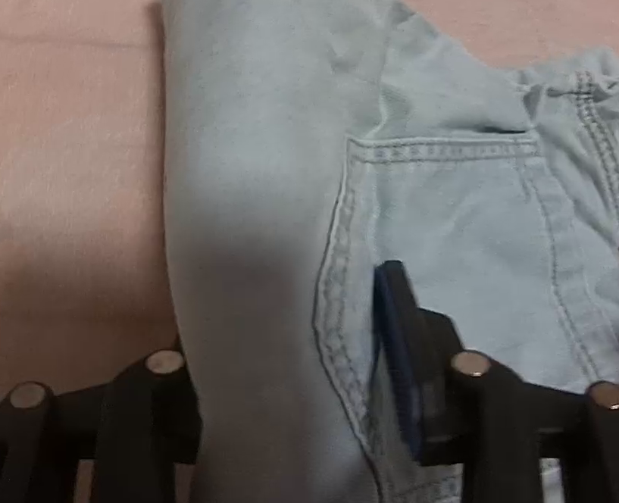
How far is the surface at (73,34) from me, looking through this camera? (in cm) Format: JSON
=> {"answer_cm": 14.2}
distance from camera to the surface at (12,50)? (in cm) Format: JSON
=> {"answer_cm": 13.3}
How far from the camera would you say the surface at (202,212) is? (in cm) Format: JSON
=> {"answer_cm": 9.1}
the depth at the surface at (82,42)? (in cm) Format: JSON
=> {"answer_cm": 14.3}
